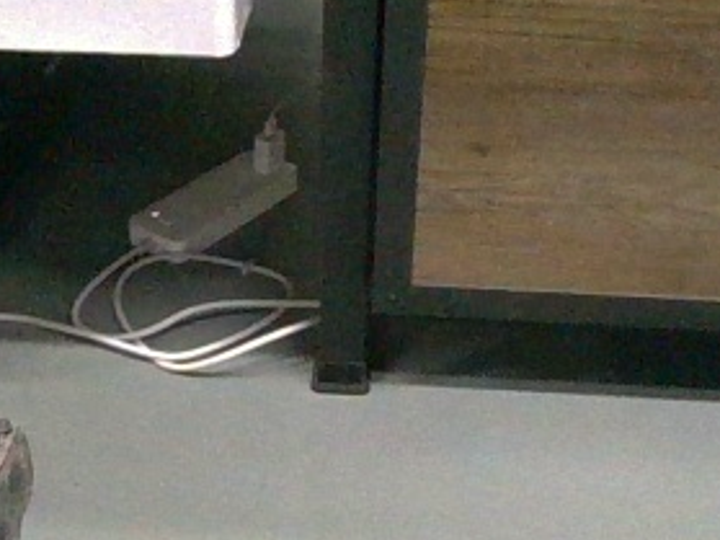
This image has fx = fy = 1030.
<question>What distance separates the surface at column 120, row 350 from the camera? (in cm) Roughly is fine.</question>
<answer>94</answer>
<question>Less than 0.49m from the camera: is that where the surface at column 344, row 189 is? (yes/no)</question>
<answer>no</answer>
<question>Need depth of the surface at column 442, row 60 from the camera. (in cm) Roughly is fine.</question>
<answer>73</answer>
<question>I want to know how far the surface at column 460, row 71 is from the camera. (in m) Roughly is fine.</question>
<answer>0.73</answer>
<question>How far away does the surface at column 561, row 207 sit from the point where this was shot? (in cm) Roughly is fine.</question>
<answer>79</answer>
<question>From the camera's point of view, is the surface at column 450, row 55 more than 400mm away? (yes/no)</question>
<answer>yes</answer>
